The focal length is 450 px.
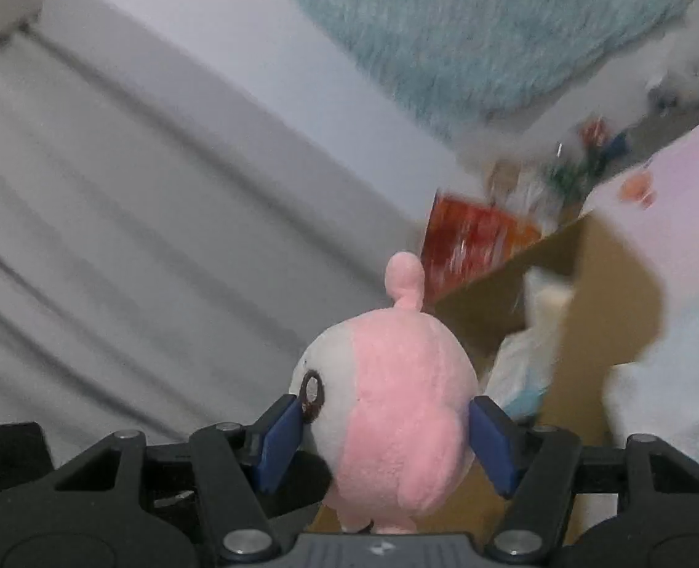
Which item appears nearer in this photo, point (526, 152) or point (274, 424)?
point (274, 424)

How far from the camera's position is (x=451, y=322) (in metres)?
0.605

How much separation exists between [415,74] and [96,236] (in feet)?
4.905

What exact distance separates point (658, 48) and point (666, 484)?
1.891 m

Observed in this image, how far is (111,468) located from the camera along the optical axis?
3.19 inches

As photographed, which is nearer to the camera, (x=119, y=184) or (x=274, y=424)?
(x=274, y=424)

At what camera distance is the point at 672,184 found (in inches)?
18.08

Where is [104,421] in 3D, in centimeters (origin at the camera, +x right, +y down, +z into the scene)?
(-78.6, 42.1, 127.3)

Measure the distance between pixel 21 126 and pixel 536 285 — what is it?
191.9 cm

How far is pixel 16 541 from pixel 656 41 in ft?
6.433

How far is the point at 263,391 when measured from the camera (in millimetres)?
1553

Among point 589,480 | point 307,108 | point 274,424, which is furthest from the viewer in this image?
point 307,108

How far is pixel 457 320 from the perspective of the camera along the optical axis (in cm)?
59.6

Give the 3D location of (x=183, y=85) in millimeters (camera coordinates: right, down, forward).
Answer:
(-684, -812, 1672)

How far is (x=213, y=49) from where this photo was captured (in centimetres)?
166.7

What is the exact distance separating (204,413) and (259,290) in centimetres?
50.4

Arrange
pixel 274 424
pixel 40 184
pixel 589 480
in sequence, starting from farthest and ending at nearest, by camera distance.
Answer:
pixel 40 184 > pixel 274 424 > pixel 589 480

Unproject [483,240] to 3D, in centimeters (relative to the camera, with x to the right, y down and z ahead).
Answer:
(49.1, -16.3, 165.1)

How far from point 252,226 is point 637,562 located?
1.808 metres

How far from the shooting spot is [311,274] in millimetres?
1823

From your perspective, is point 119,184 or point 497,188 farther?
point 497,188

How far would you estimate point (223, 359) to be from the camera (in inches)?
60.38

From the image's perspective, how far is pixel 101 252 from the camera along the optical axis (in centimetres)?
144.9
